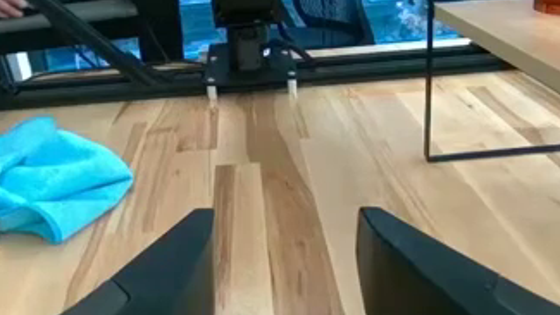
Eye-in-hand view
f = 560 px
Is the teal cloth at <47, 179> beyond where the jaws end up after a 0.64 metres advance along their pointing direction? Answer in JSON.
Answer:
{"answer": false}
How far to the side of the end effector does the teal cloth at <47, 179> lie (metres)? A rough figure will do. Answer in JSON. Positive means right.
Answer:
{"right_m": -0.18}
